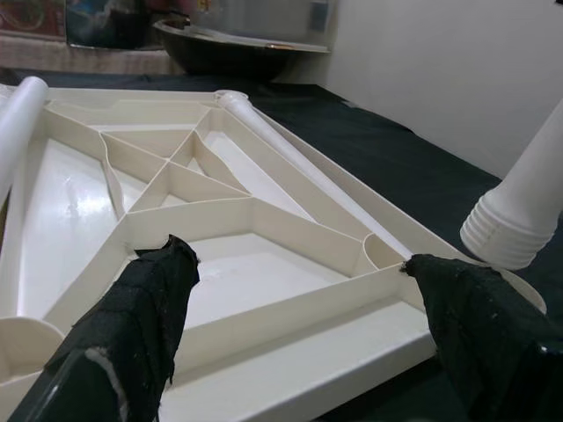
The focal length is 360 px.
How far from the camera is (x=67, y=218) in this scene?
0.927 feet

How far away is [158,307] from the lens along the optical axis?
7.6 cm

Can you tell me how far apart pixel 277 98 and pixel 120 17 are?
1.870 feet

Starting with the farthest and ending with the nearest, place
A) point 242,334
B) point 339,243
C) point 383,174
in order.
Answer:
point 383,174 > point 339,243 > point 242,334

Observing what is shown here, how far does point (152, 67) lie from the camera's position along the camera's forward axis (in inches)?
41.02

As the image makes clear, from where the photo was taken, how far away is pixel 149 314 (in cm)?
7.1

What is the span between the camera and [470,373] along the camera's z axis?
0.074 m

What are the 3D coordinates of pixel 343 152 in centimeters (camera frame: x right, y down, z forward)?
(9.0, -8.9, 53.9)

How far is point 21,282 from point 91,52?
3.164 feet

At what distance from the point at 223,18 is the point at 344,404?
0.811 metres

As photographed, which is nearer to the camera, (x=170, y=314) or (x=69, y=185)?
(x=170, y=314)

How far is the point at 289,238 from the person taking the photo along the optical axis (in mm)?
299

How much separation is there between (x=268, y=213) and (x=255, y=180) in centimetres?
10.1

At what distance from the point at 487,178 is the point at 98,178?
0.531 metres

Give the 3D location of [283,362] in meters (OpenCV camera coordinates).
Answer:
(0.000, 0.081, 0.191)

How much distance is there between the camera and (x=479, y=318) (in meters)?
0.072

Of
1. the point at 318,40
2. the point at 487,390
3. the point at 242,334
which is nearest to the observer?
the point at 487,390

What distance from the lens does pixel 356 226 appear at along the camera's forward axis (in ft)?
0.992

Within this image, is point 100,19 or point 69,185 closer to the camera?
point 69,185

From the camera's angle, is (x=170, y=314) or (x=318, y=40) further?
(x=318, y=40)

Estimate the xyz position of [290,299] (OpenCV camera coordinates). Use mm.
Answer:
(4, 49, 200)

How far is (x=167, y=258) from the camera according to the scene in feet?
0.292

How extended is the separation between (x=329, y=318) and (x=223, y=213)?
0.127 metres
